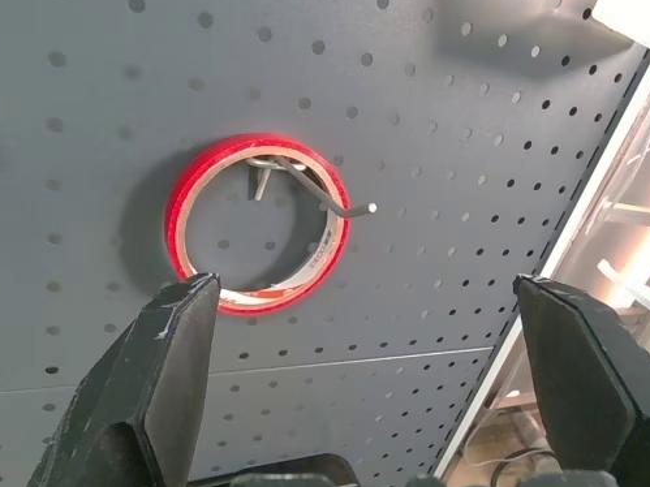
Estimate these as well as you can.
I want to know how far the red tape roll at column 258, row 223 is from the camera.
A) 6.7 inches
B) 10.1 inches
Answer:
B
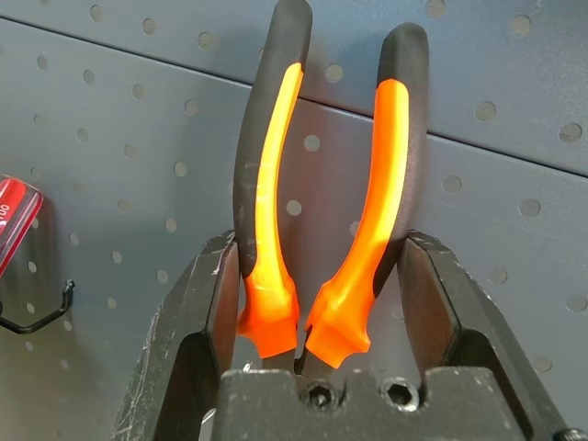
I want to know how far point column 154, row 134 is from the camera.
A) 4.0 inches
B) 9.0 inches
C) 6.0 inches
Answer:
C
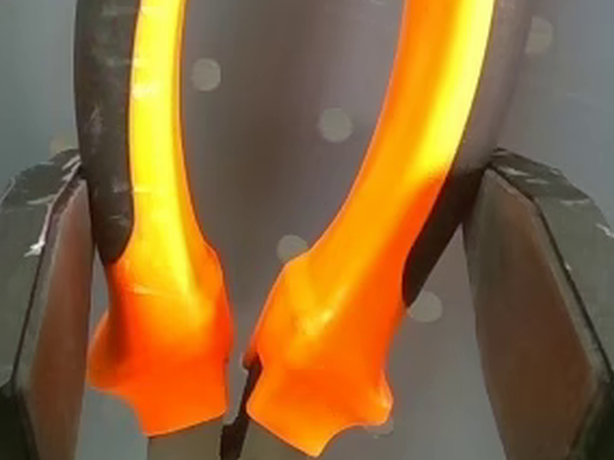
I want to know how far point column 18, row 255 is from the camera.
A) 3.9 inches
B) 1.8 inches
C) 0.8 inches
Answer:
A
